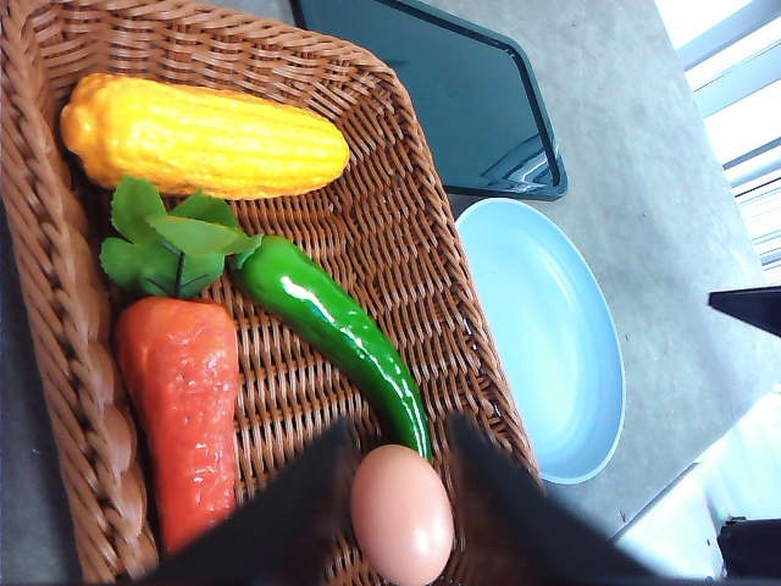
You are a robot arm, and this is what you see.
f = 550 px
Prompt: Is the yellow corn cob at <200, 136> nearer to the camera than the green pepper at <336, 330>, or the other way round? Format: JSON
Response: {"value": "yellow corn cob"}

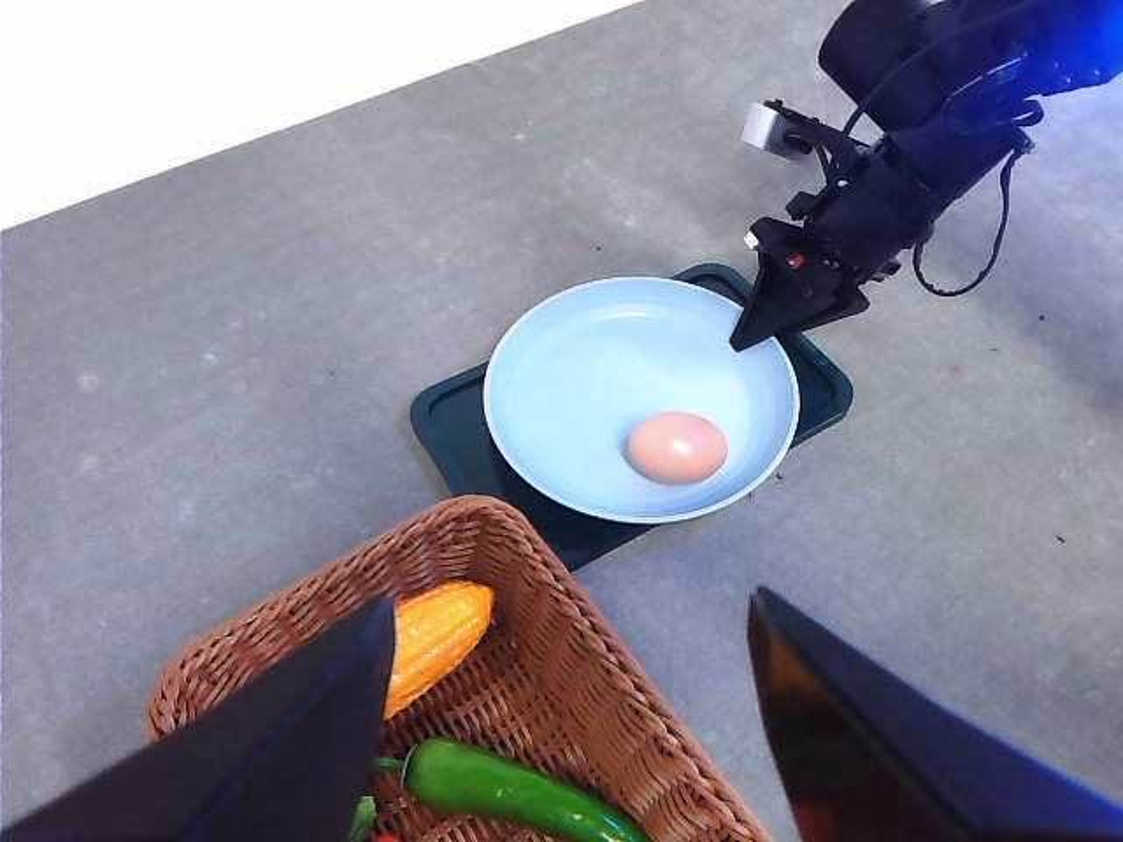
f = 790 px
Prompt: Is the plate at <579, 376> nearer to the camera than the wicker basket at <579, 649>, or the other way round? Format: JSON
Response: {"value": "wicker basket"}

